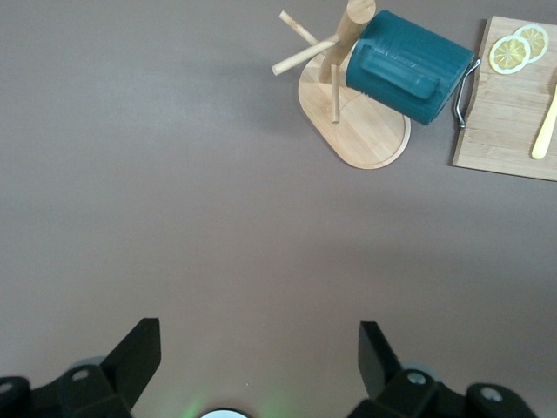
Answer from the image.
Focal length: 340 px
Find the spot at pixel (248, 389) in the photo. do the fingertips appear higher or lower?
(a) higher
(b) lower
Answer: (a)
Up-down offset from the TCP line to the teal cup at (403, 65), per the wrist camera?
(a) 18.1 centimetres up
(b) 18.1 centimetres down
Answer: (a)
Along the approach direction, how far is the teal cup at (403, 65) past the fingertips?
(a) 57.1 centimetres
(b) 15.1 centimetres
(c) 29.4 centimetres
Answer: (b)
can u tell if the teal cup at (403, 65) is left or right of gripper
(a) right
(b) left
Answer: (a)
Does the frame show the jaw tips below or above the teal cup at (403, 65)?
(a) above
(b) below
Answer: (b)
